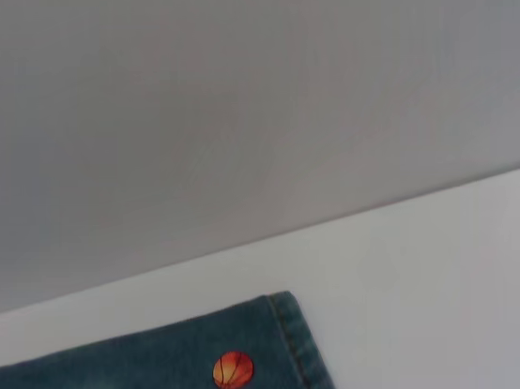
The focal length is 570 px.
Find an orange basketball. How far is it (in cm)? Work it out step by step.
Pixel: (234, 371)
Edge pixels: (213, 371), (253, 371)
Span in the image = 253 - 213 = 40 px
Real span: about 2.8 cm
Distance from the camera = focal length * real span / span in the image = 570 * 2.8 / 40 = 39.9 cm
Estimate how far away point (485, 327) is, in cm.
36.2
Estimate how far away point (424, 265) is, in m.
0.415
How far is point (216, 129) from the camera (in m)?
0.405
